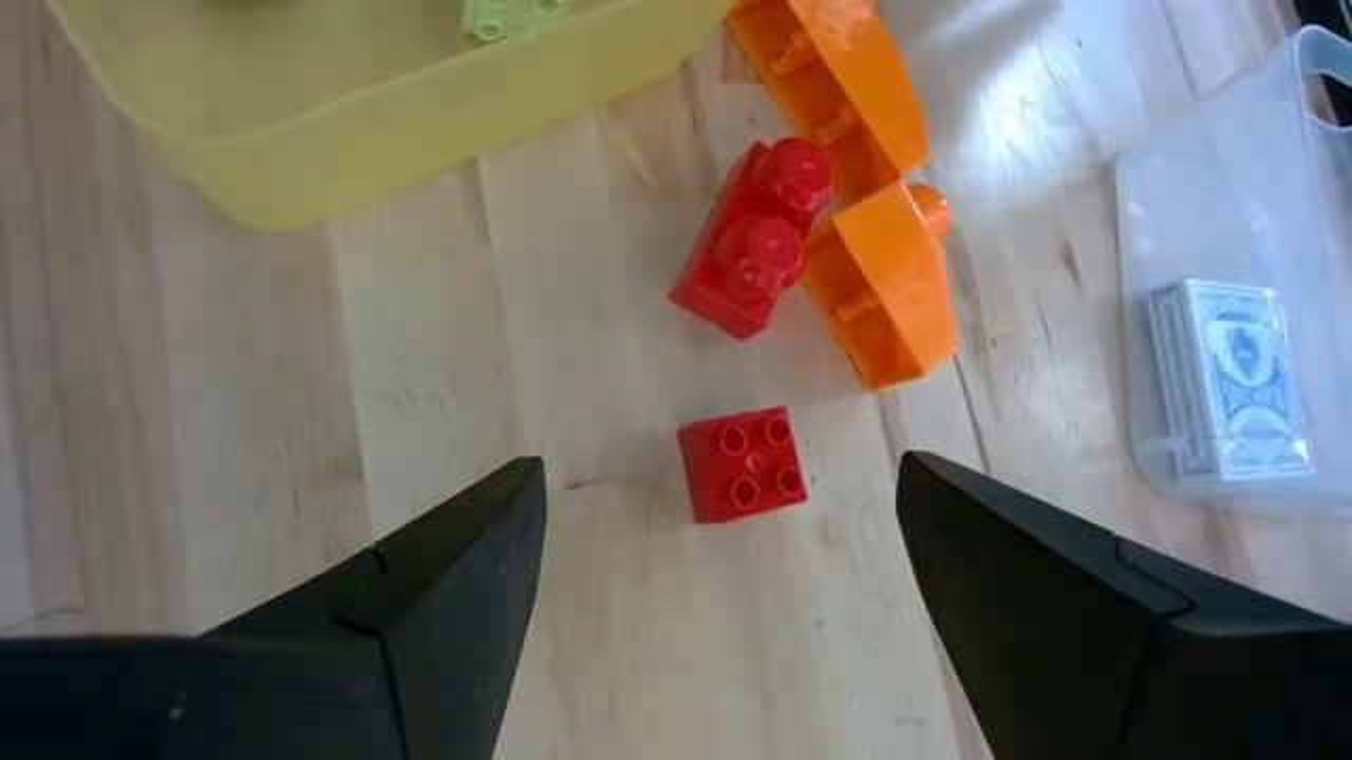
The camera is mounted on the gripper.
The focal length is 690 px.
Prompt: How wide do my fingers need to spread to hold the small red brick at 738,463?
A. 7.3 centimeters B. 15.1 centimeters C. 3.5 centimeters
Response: C

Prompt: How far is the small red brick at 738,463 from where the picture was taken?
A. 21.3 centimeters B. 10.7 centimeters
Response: A

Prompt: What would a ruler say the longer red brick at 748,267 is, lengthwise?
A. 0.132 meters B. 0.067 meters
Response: B

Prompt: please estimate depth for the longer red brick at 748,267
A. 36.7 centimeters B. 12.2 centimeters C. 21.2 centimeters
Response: C

